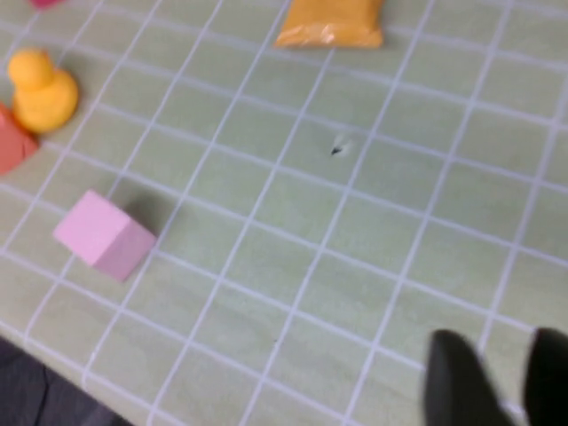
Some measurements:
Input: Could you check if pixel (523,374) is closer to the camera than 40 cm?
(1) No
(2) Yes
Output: 2
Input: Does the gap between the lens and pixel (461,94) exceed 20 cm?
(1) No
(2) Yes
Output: 2
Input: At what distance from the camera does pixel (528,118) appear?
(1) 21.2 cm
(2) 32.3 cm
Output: 2
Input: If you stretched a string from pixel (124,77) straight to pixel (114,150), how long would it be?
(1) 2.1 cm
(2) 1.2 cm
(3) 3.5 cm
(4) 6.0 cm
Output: 4
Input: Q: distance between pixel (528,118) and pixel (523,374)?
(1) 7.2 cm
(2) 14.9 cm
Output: 2
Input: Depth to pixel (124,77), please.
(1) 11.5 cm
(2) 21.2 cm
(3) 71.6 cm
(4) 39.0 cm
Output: 4
